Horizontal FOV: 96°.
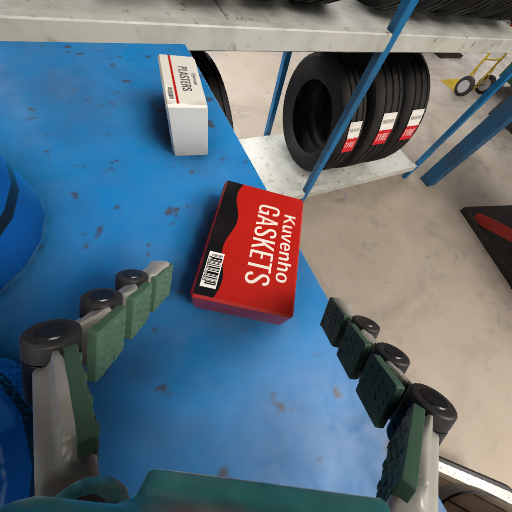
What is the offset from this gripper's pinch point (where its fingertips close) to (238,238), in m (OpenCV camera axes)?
(-0.011, -0.043, 0.048)

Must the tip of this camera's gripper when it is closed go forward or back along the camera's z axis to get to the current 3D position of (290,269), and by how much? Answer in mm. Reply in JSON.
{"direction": "forward", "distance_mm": 44}

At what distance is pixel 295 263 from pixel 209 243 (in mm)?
74

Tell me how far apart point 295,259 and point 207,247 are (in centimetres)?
7.5

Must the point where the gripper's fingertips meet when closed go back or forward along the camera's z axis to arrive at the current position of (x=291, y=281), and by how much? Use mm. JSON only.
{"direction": "forward", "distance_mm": 39}

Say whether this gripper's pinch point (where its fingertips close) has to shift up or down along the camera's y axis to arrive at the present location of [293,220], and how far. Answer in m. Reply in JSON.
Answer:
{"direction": "up", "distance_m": 0.061}

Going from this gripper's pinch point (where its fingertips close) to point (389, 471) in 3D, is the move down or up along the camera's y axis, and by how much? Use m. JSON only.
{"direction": "down", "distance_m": 0.033}

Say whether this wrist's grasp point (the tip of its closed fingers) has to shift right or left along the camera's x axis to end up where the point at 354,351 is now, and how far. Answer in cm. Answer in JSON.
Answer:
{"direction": "right", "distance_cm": 5.4}

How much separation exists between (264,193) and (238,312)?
11.5cm

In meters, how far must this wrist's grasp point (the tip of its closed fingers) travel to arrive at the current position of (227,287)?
0.033

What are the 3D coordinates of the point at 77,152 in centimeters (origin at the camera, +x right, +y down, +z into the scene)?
(-19.2, -11.2, 24.6)

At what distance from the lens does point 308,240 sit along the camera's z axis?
1429 mm

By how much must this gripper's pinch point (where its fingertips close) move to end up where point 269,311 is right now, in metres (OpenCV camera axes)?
(0.014, 0.014, 0.026)

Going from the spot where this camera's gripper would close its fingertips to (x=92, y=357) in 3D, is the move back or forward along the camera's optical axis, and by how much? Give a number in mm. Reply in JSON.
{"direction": "back", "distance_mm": 68}

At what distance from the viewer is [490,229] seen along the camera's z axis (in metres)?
1.665

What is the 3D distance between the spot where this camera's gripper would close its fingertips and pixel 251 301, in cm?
2.6

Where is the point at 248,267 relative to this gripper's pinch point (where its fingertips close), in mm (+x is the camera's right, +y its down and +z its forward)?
(-2, -19, 38)

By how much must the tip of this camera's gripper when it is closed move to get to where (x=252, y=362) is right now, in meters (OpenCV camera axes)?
(0.001, 0.059, 0.040)

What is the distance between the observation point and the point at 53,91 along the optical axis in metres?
0.279

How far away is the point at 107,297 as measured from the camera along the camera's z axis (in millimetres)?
93
